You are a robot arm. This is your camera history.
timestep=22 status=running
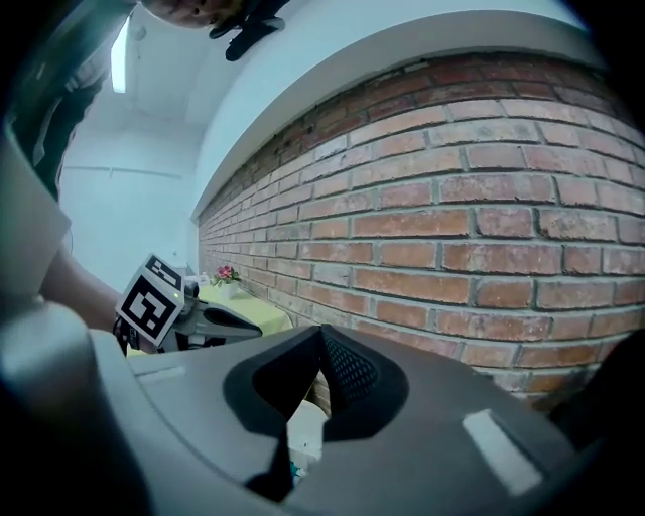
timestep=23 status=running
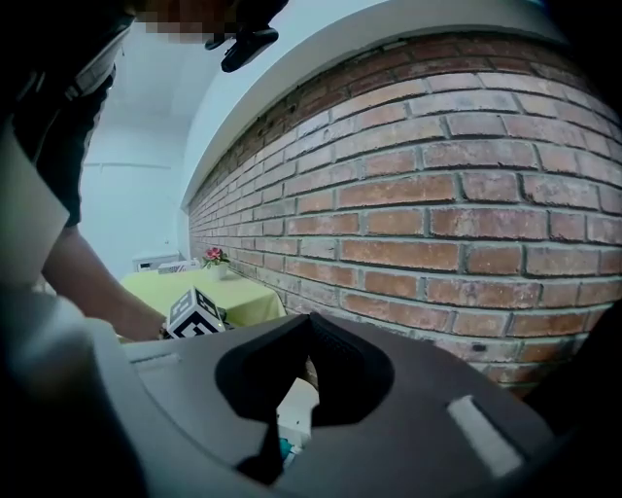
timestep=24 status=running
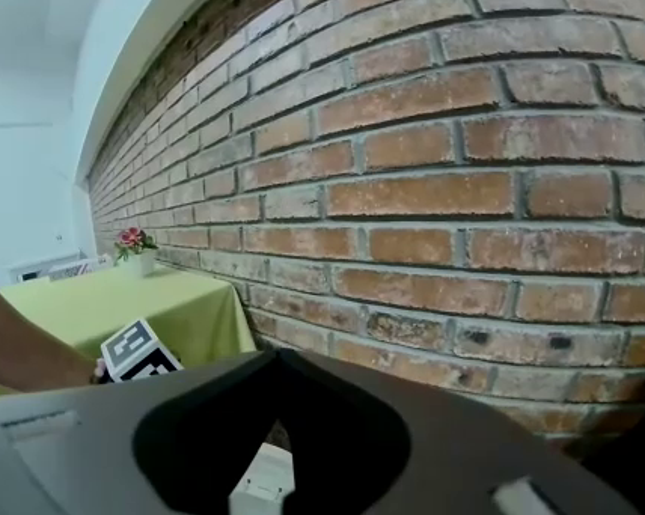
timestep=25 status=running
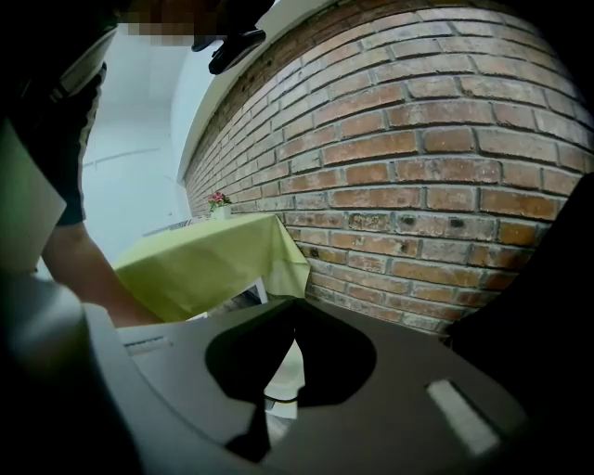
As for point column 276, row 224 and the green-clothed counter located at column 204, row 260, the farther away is point column 276, row 224.
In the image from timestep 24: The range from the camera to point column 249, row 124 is 14 inches.
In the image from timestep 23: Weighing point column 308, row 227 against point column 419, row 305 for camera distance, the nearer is point column 419, row 305.
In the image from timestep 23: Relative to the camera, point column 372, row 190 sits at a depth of 11 inches.
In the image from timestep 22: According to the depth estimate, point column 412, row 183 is 10 inches from the camera.
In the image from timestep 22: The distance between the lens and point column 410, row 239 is 10 inches.
